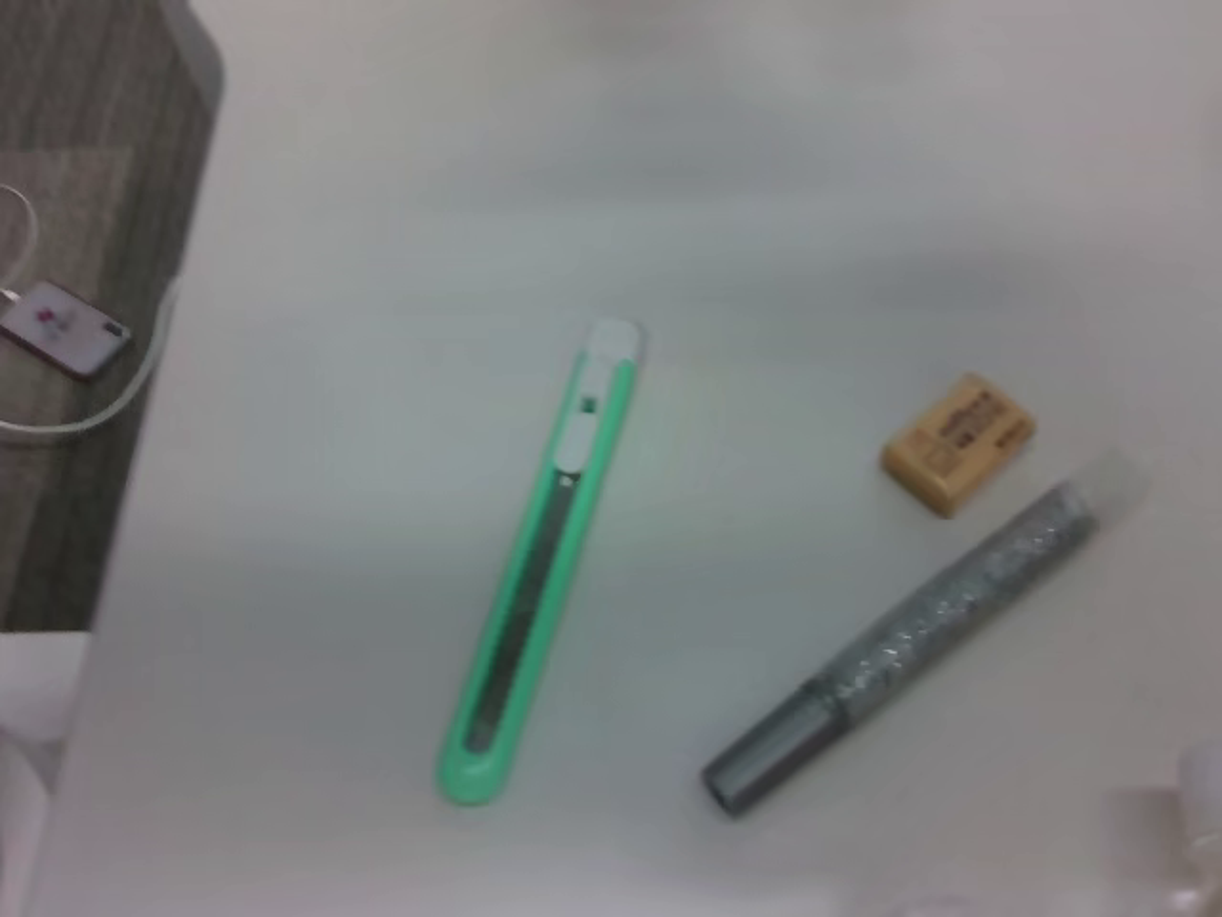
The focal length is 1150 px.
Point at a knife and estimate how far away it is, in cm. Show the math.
Pixel: (547, 564)
Opposite edges: (461, 803), (626, 322)
Size in pixels = sqrt((626 - 461)^2 + (803 - 322)^2) = 509 px
Real size ≈ 13.1 cm
Depth = focal length * real size / size in pixels = 1150 * 13.1 / 509 = 29.6 cm
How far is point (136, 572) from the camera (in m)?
0.288
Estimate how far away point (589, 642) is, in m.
0.274
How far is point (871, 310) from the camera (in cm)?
32.0
